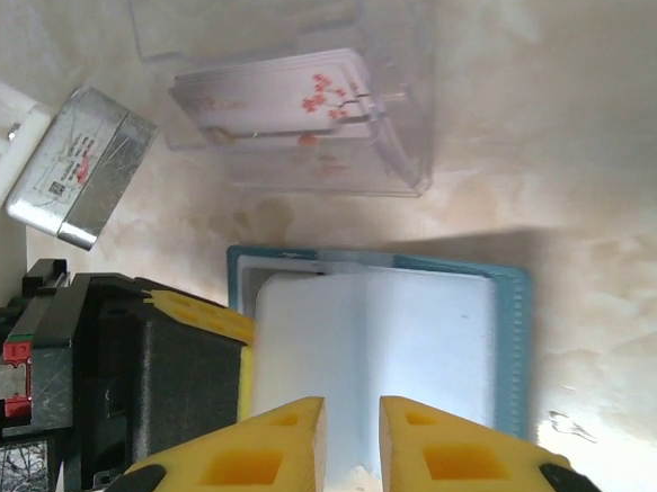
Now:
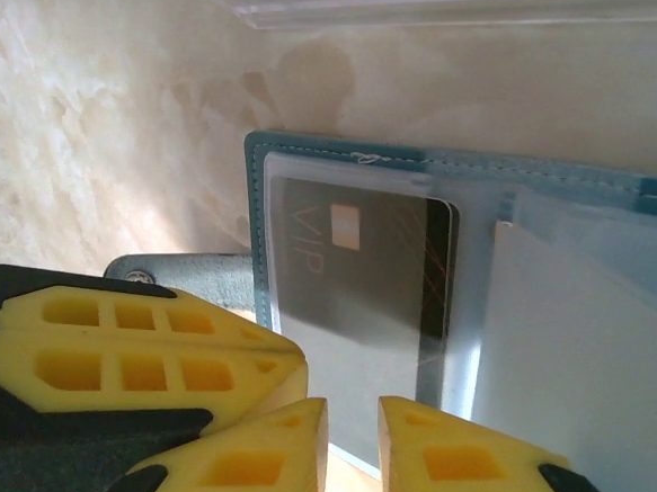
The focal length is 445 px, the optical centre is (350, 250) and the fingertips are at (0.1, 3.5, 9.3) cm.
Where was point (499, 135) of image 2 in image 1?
[358, 241]
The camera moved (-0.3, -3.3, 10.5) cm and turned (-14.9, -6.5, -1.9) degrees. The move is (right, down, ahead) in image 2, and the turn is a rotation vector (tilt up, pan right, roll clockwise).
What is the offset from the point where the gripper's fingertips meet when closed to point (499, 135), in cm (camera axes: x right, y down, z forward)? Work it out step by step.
Same point in image 1: (358, 241)
Lens distortion: small
Corrected for the turn = (358, 241) rotated by (14.9, 6.5, 1.9) degrees = (413, 122)
Disparity in x = 413 - 499 = -86 px
Pixels from centre = 413 - 350 = 63 px
Depth = (focal length * move right - pixels from centre * move ahead) / disparity = (445 * (-0.3) - 63 * 10.5) / (-86) = (-133.5 - 661.5) / (-86) = -795 / (-86) = 9.2 cm
Right of the camera = (x - centre x) * depth / focal length = (499 - 350) * 9.2 / 445 = 3.1 cm
Down from the camera = (y - centre y) * depth / focal length = (135 - 250) * 9.2 / 445 = -2.4 cm
From the fingertips = (right, down, depth) - fingertips = (3.1, -2.4, 9.2) - (0.1, 3.5, 9.3) = (3.0, -5.9, -0.1) cm
Between the fingers? no
